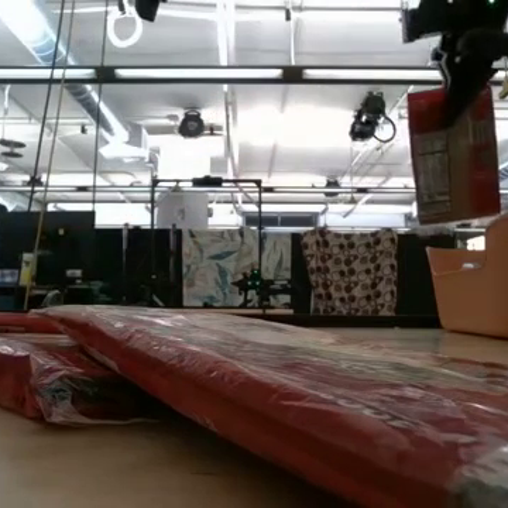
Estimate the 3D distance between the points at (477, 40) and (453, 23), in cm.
7.3
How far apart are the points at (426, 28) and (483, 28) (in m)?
0.08
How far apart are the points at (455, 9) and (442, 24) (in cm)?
1.9
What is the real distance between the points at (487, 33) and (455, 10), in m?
0.08
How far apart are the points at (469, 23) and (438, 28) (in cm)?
3.2
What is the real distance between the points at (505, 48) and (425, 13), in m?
0.10
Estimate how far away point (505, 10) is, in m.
0.50
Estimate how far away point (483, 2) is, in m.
0.50
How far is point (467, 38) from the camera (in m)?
0.46
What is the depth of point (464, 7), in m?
0.50
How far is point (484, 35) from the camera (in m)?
0.45
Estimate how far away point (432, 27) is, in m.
0.52
